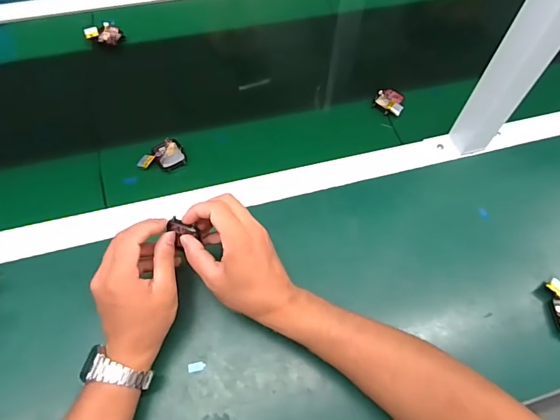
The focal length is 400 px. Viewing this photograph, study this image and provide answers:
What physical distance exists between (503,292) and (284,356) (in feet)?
0.861

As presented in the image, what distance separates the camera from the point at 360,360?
368mm

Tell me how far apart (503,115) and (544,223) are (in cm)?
14.3

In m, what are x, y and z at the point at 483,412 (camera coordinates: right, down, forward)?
(0.172, 0.171, 0.337)

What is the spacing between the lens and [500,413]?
33.7 centimetres

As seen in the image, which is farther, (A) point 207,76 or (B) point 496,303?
(A) point 207,76

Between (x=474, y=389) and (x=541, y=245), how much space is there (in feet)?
0.750

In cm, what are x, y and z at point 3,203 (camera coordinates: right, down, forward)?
(-34.7, -0.8, 52.5)

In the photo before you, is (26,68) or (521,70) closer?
(521,70)

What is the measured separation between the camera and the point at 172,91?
1331 millimetres

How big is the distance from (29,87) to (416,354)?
4.238ft

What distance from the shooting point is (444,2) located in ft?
3.797

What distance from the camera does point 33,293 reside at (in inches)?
18.83

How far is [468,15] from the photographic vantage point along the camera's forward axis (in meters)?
1.107

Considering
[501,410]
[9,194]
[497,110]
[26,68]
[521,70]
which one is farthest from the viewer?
[26,68]

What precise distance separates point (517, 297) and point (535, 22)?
297mm

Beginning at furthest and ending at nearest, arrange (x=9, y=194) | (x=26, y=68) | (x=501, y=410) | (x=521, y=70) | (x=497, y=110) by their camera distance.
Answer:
(x=26, y=68) > (x=9, y=194) > (x=497, y=110) > (x=521, y=70) > (x=501, y=410)

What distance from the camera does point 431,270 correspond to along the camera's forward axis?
0.469 m

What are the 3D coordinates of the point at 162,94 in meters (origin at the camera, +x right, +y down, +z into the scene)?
(-0.384, -0.380, 1.338)

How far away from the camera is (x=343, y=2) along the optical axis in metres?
0.807

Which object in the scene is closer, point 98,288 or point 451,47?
point 98,288

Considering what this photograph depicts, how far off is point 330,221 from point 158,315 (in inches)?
8.79

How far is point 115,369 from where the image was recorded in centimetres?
37.3
